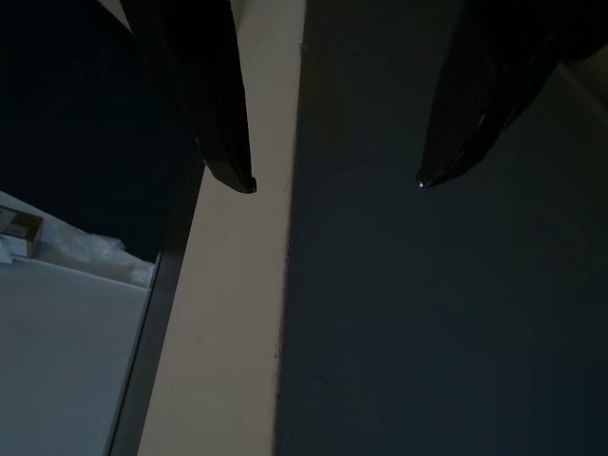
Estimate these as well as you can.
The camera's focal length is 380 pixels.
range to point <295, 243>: 11.7 centimeters
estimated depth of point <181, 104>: 7.2 centimeters
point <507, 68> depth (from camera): 6.9 centimeters
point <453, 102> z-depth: 8.9 centimeters
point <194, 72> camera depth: 6.7 centimeters
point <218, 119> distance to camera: 7.6 centimeters
